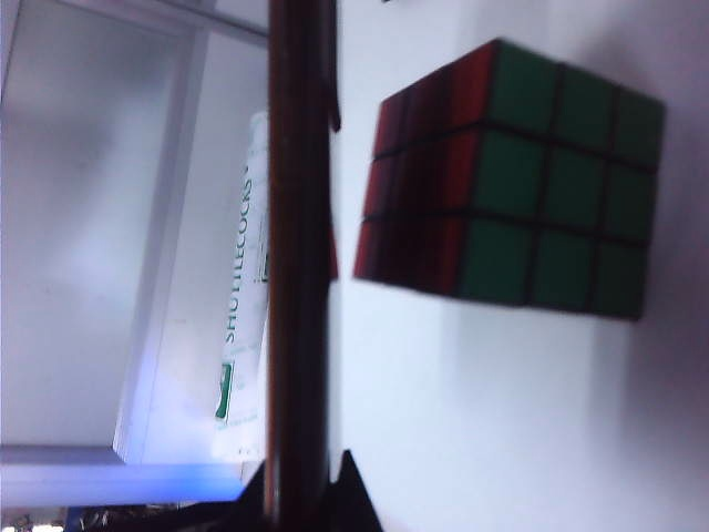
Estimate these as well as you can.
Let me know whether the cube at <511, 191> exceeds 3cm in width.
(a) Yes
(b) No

(a)

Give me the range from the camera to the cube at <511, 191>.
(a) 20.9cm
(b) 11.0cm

(b)

